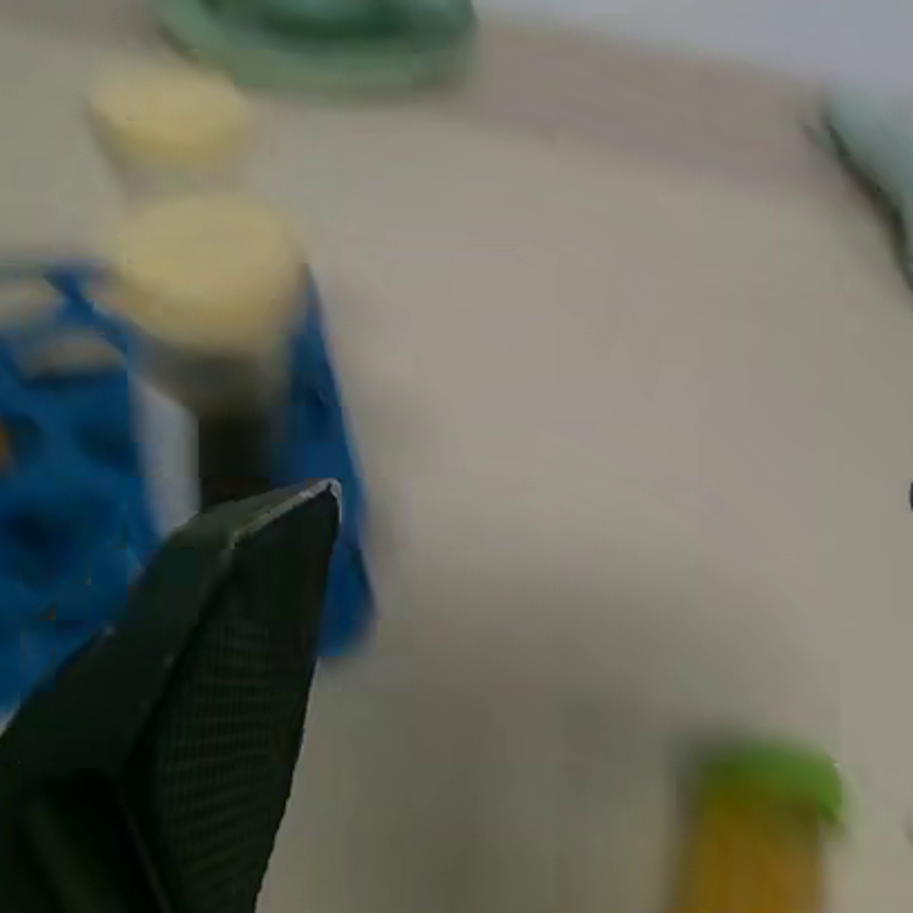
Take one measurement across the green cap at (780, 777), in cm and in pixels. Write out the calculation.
Real size ~ 3.2 cm
Edges: (703, 760), (843, 791)
Size in pixels = sqrt((843 - 703)**2 + (791 - 760)**2) = 143 px
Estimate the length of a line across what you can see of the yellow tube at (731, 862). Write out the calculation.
Real size ~ 2.9 cm
Edges: (682, 856), (819, 873)
Size in pixels = sqrt((819 - 682)**2 + (873 - 856)**2) = 138 px
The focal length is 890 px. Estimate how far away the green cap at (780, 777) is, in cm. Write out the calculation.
Depth = focal length * real size / size in pixels = 890 * 3.2 / 143 = 19.9 cm
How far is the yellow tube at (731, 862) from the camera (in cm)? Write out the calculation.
Depth = focal length * real size / size in pixels = 890 * 2.9 / 138 = 18.7 cm
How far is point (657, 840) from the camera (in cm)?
19.8
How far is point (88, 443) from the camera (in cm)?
21.4
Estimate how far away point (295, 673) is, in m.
0.086
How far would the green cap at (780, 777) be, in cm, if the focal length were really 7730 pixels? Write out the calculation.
Depth = focal length * real size / size in pixels = 7730 * 3.2 / 143 = 173.0 cm
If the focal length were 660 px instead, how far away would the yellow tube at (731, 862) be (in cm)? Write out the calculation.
Depth = focal length * real size / size in pixels = 660 * 2.9 / 138 = 13.9 cm
